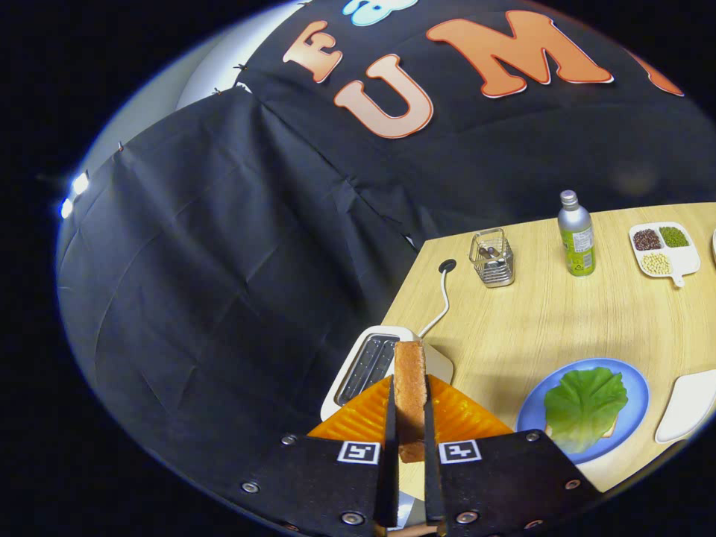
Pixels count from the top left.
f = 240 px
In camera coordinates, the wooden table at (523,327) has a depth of 0.36 metres.
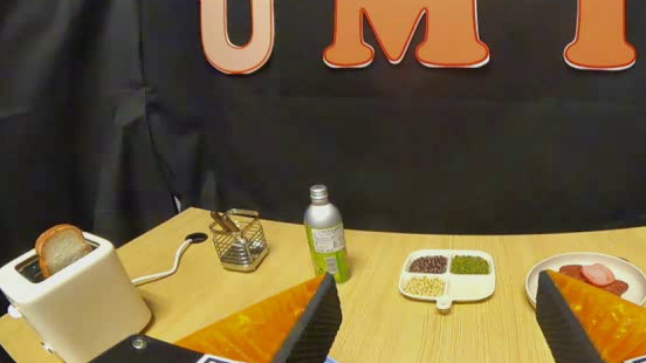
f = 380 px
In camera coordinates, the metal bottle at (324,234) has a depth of 0.64 metres.
